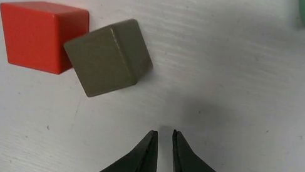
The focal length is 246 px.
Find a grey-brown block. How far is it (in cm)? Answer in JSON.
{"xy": [108, 57], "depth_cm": 11.2}
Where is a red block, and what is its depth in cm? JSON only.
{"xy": [44, 35], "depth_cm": 11.4}
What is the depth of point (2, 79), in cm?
16.8
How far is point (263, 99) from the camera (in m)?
0.136
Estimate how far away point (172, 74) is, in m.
0.141
